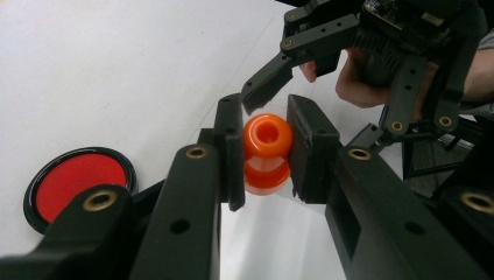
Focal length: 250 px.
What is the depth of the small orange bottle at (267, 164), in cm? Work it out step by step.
True size: about 3.6 cm
Opposite edges: (267, 113), (267, 194)
Apparent size = 194 - 113 = 81 px
Distance = focal length * true size / apparent size = 250 * 3.6 / 81 = 11.1 cm
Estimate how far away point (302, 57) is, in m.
0.162
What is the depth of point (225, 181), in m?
0.086
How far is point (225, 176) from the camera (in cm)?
8.5
